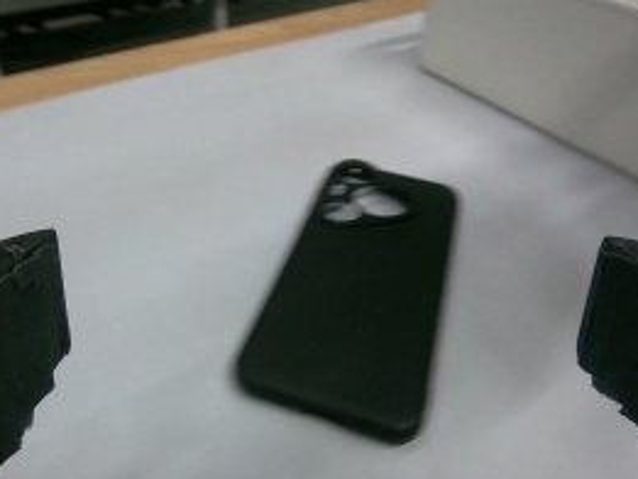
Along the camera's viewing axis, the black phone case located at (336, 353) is 21.7 centimeters out.
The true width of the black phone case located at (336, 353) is 7.2 centimeters.
